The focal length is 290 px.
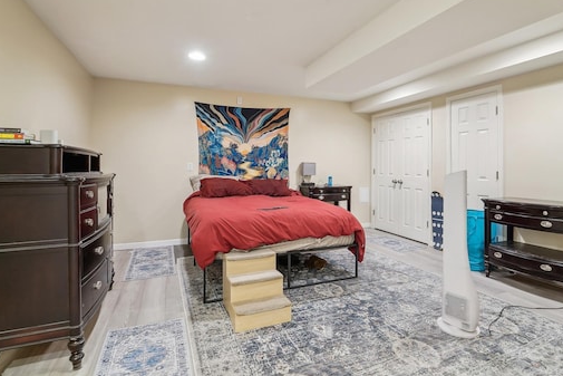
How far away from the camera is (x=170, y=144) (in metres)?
4.54

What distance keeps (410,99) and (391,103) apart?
33 cm

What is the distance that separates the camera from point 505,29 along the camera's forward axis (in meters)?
2.12

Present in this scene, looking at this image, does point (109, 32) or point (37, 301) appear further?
point (109, 32)

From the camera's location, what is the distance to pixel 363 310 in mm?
2509

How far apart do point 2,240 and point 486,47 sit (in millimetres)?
4216

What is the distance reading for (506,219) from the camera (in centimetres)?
305

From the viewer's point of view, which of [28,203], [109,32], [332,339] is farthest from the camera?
[109,32]

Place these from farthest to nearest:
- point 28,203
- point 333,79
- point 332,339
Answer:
1. point 333,79
2. point 332,339
3. point 28,203

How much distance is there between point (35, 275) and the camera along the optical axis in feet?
5.75

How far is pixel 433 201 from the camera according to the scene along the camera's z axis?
14.1ft

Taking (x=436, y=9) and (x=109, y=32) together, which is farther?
(x=109, y=32)

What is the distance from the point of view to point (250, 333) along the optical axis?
2229 mm

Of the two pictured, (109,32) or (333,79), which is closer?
(109,32)

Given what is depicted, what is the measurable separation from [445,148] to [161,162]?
4.25 meters

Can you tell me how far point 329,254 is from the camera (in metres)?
4.07

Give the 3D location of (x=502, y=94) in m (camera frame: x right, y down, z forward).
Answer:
(2.70, -1.15, 3.43)

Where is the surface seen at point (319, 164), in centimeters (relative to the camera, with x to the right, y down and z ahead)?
(73, -46, 550)

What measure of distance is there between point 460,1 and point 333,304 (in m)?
2.45

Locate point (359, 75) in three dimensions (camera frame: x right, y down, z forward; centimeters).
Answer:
(91, -132, 330)

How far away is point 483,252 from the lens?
344cm

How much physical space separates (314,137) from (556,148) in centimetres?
337

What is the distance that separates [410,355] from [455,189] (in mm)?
1197
